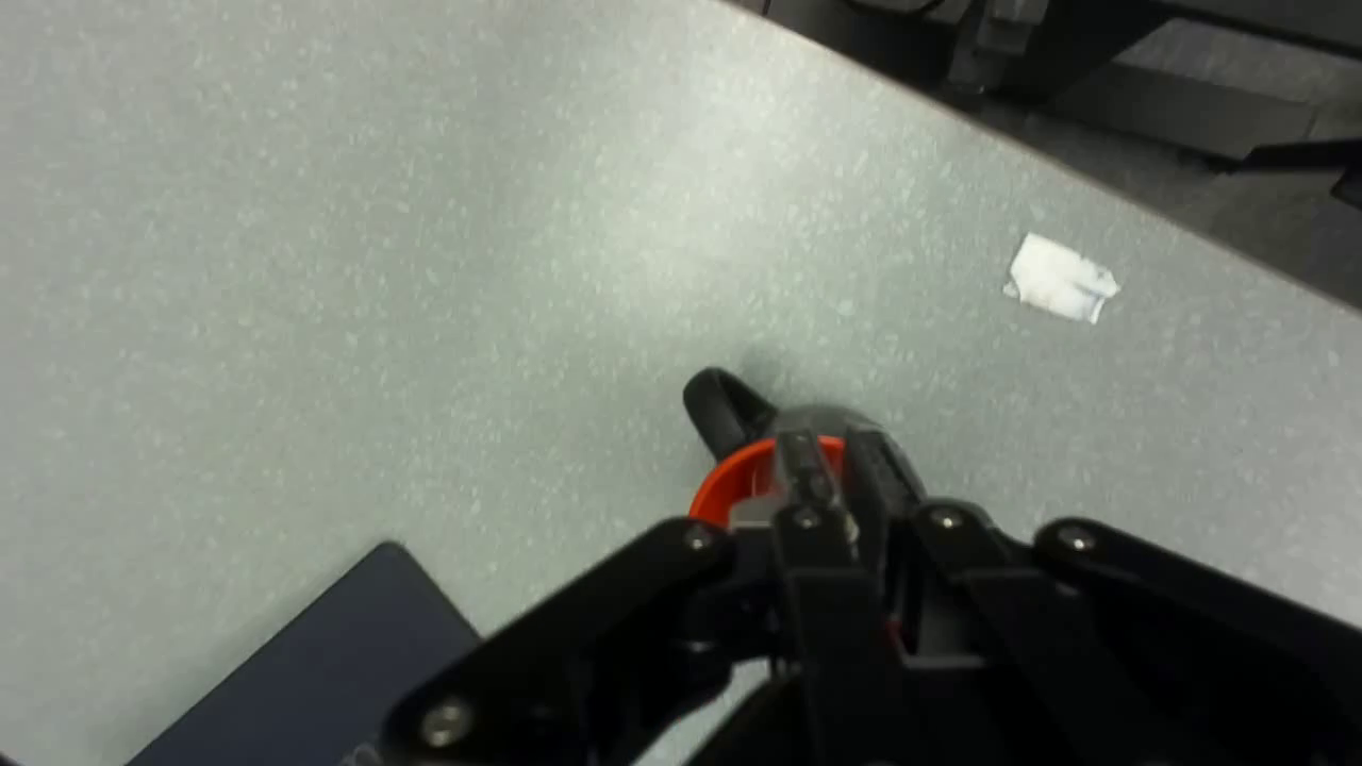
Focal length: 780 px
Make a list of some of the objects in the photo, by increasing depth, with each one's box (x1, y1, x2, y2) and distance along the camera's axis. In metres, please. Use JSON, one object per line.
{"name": "white paper scrap", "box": [1003, 233, 1120, 324], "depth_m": 0.312}
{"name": "dark blue notebook", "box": [129, 543, 478, 766], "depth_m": 0.443}

